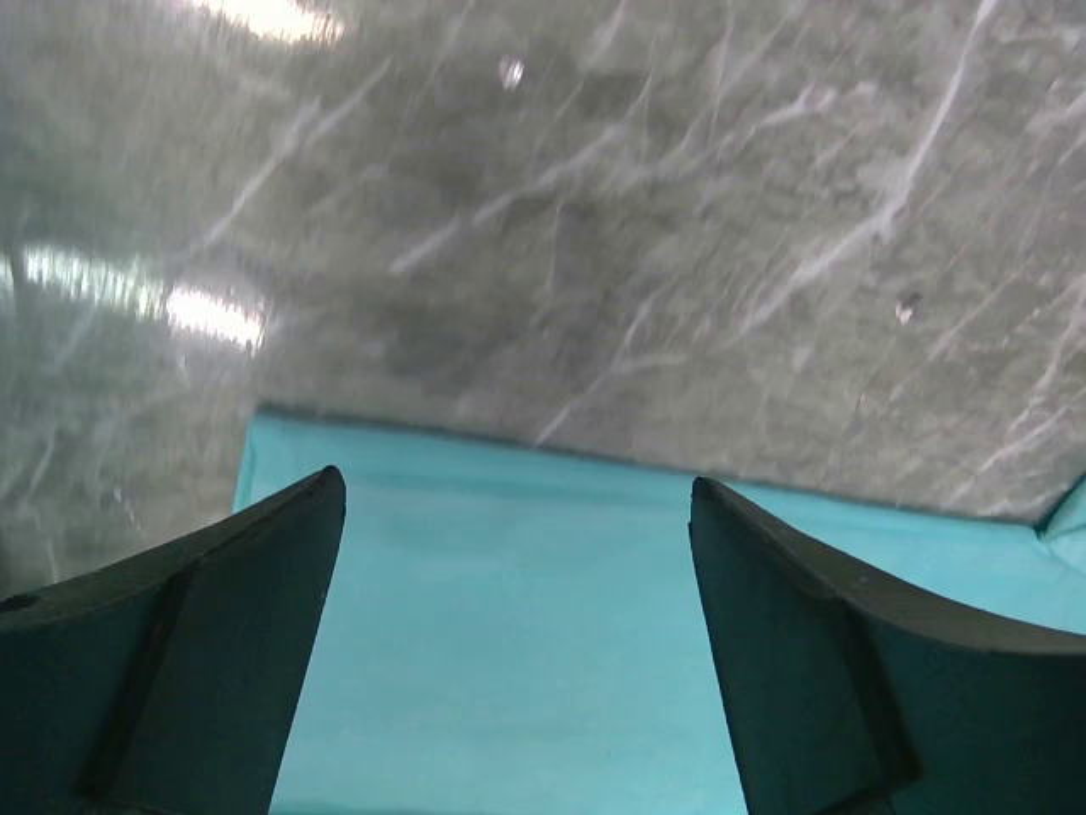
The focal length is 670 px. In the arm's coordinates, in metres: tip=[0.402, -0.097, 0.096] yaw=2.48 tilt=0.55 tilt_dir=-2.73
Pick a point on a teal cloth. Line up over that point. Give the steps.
Teal cloth: at (511, 663)
Spot straight below the gripper: (456, 370)
Offset right in the image ≈ 0.019 m
Offset up in the image ≈ -0.137 m
Image right, in the arm's axes = (cos(yaw), sin(yaw)) = (cos(2.48), sin(2.48)) = (-0.789, 0.614)
Image up, in the arm's axes = (-sin(yaw), cos(yaw)) = (-0.614, -0.789)
Move = offset right · image right + offset up · image up = 0.019 · (-0.789, 0.614) + (-0.137) · (-0.614, -0.789) = (0.069, 0.120) m
Goal = tip + move = (0.402, -0.097) + (0.069, 0.120) = (0.471, 0.023) m
Distance to move = √(0.069² + 0.120²) = 0.138 m
Already lined up (within 0.02 m)? 0.138 ≥ 0.02, so no
